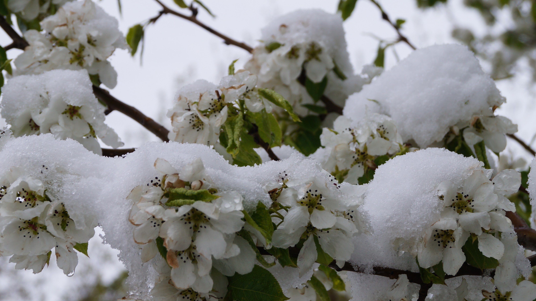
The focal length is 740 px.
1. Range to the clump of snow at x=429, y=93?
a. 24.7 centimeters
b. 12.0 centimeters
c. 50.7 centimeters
c
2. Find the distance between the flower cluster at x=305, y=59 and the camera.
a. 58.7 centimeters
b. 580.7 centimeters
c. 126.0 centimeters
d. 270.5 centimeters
a
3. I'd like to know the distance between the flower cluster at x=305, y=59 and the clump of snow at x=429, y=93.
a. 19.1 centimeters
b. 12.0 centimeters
b
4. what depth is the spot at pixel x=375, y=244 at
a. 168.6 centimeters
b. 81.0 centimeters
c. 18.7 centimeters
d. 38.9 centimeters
d
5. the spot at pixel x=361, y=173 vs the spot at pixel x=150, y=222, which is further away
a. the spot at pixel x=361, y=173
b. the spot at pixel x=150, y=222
a
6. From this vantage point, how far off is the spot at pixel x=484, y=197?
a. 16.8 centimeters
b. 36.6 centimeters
b
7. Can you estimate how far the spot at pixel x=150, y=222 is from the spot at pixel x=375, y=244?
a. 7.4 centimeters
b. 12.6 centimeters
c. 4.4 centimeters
b
